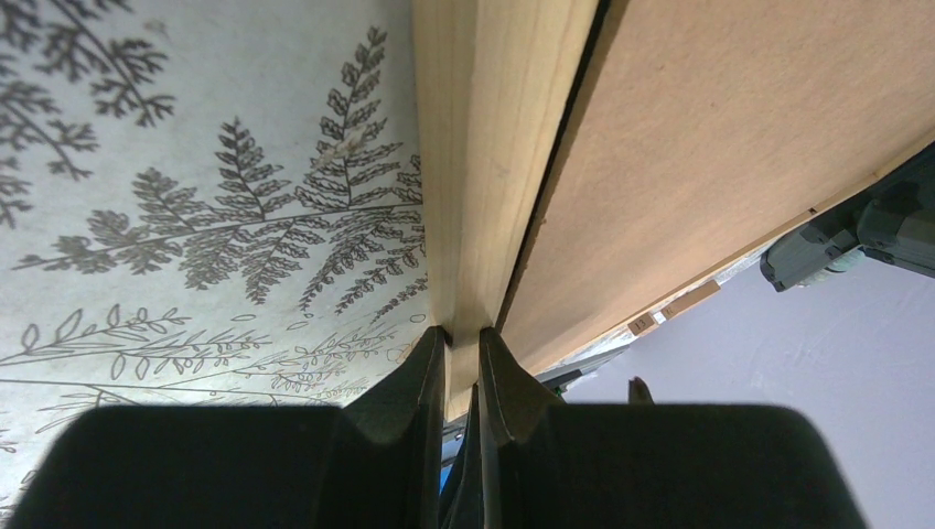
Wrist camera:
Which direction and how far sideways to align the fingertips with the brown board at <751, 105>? 7.2 centimetres to the right, approximately.
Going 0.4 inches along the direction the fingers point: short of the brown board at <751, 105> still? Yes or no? Yes.
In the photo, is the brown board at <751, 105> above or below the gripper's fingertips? The brown board at <751, 105> appears above the gripper's fingertips in the photo.
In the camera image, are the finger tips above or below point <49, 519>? In the camera image, the finger tips are above point <49, 519>.
